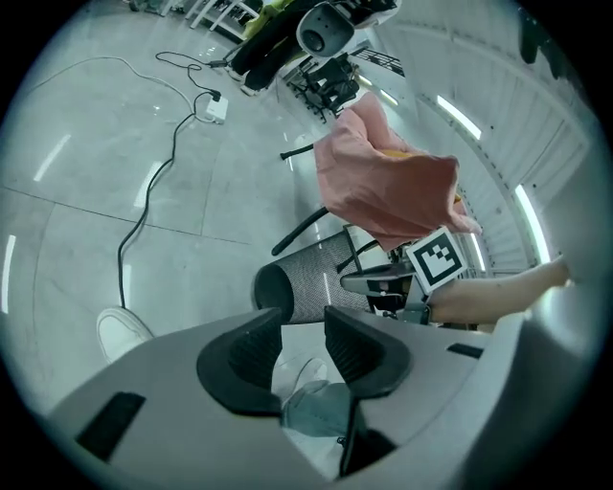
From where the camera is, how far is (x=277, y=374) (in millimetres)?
349

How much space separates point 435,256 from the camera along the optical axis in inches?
5.62

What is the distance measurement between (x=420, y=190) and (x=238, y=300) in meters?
0.57

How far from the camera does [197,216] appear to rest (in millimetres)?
340

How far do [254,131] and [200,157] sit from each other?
1.406 feet

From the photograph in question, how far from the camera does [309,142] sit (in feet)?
4.74

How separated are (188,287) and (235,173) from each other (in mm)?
418

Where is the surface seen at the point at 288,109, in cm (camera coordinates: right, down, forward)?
(-19.8, -164.2, 142.5)

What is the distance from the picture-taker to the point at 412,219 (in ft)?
1.39

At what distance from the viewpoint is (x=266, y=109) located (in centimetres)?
86.1

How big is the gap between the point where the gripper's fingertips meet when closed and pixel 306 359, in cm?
51.8

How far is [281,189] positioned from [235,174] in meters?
0.24

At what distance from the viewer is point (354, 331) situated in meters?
0.08

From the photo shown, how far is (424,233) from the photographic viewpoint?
497 mm

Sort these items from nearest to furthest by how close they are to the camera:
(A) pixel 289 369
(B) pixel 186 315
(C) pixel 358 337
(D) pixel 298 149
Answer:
1. (C) pixel 358 337
2. (B) pixel 186 315
3. (A) pixel 289 369
4. (D) pixel 298 149

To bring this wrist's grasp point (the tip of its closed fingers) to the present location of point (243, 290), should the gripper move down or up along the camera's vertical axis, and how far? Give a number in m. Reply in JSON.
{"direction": "down", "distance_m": 0.087}

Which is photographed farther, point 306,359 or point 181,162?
point 306,359

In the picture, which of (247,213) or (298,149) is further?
(298,149)

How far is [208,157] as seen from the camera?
40.5cm

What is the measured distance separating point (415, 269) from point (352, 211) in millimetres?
318

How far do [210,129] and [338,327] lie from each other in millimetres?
735

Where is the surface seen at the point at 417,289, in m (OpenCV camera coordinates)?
(0.146, 0.063, 0.156)

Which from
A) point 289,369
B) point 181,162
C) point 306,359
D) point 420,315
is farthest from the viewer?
point 306,359

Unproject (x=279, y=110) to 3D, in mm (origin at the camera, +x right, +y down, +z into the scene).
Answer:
(-232, -1192, 1040)

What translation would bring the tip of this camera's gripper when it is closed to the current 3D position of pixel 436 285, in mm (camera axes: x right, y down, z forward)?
(155, 2, 29)

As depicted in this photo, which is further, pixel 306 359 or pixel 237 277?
pixel 306 359

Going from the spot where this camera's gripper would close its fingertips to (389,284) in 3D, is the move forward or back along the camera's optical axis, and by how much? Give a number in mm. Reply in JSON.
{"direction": "forward", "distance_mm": 76}
